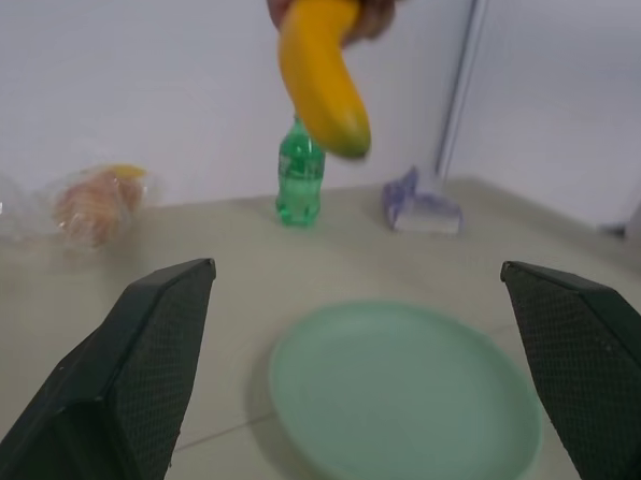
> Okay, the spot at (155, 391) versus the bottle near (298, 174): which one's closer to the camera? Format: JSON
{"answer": "spot at (155, 391)"}
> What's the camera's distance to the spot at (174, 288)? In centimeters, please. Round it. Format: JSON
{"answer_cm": 8}
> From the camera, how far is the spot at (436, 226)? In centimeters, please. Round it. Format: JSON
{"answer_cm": 62}
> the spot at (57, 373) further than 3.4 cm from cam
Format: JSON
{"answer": true}
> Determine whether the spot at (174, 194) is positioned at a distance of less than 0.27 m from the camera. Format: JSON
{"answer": false}
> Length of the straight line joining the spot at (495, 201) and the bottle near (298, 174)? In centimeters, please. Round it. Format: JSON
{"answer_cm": 42}
